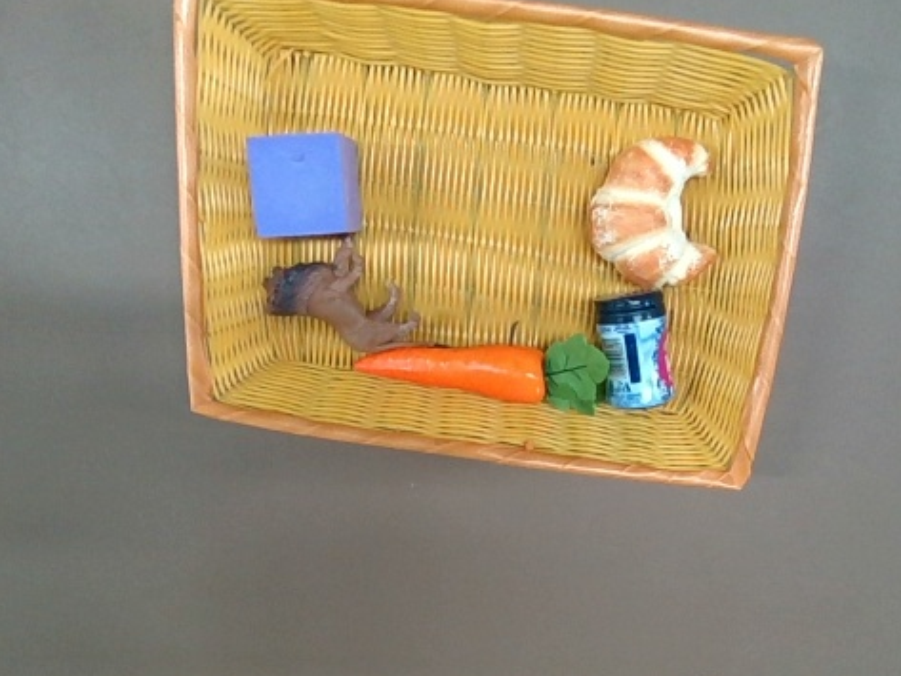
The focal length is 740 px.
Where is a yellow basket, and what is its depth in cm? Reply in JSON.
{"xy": [492, 109], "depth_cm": 51.0}
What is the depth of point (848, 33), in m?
0.488
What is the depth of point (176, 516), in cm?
59.4
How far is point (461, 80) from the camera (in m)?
0.505
